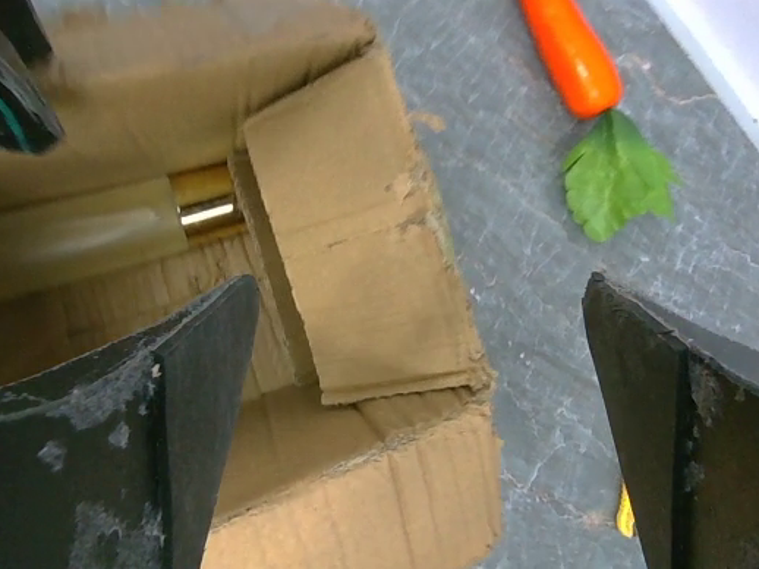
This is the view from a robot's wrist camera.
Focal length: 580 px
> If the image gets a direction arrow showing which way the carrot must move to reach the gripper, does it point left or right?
Left.
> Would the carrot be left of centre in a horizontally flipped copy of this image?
Yes.
